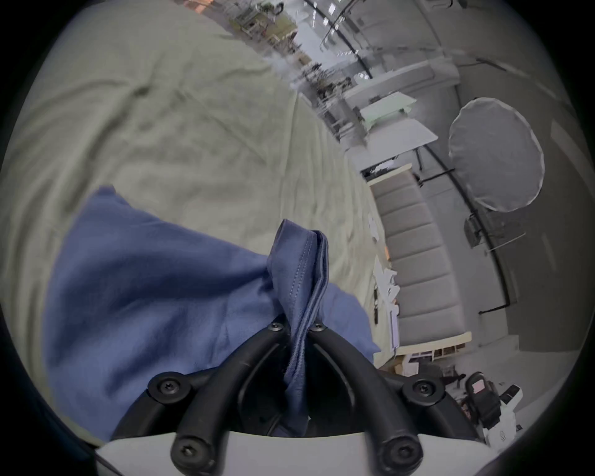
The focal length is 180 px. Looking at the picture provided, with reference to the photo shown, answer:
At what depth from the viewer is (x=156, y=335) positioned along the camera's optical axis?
0.262 feet

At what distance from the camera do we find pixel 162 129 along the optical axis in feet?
0.416

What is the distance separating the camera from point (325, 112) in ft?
13.693

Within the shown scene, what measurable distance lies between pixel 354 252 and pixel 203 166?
41.6cm

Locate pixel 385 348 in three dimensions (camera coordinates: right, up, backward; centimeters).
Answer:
(30.3, -38.1, -48.6)

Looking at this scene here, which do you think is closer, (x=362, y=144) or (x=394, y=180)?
(x=394, y=180)

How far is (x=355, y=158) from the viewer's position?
2.955m

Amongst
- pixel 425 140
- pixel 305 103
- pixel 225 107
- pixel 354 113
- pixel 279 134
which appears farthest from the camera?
pixel 354 113

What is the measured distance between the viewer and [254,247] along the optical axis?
192 millimetres

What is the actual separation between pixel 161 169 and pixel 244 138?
5.88 inches

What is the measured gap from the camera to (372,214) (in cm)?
90.6

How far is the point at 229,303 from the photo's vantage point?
134 millimetres

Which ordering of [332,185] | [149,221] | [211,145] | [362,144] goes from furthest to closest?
[362,144] > [332,185] > [211,145] > [149,221]

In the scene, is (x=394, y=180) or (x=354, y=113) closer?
(x=394, y=180)

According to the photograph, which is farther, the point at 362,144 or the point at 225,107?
the point at 362,144

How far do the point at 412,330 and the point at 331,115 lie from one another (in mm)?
5713

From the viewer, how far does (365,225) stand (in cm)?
68.8

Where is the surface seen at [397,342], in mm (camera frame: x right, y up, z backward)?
(442, -463, -616)

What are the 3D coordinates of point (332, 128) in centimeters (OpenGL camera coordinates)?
(92.3, 289.0, -399.1)

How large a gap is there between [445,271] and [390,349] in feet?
1.630

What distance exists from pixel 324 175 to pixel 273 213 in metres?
0.298

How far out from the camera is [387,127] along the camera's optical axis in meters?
2.862

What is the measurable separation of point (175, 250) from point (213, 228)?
0.053 meters
